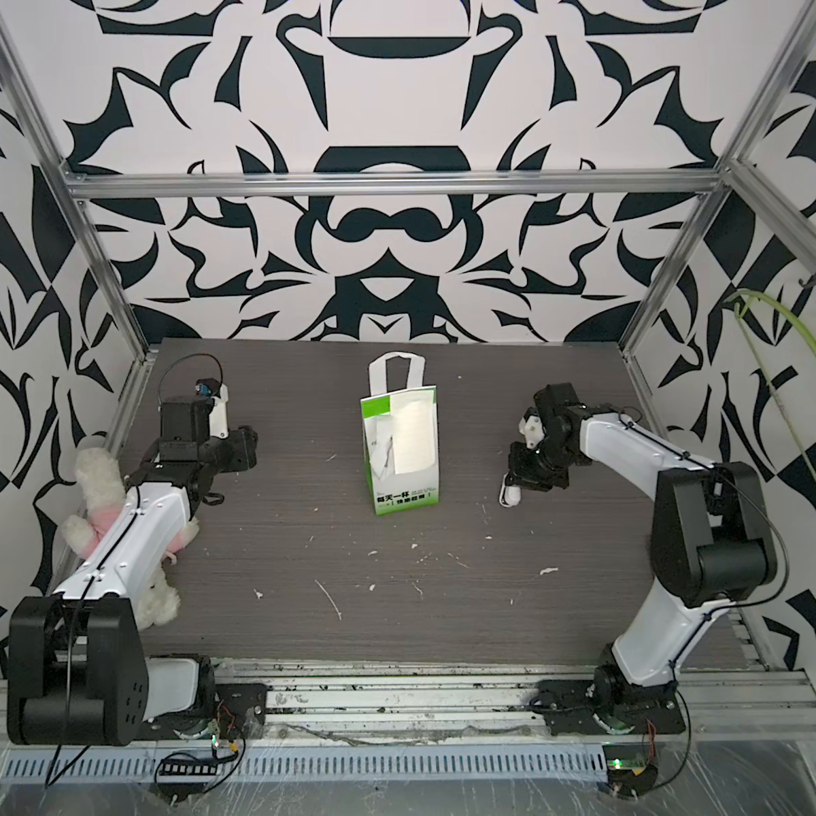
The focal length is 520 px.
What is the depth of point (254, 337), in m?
1.240
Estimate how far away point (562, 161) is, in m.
0.939
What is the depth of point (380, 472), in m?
0.803
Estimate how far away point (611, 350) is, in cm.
125.7
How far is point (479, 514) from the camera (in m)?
0.963
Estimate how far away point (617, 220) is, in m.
1.025
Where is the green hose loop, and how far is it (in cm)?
(738, 294), 90.9 cm
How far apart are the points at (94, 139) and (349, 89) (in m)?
0.451
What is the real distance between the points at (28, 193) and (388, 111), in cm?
62.6
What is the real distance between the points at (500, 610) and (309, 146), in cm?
86.1
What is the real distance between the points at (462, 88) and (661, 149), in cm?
38.8
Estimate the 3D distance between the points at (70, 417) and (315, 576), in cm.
56.3
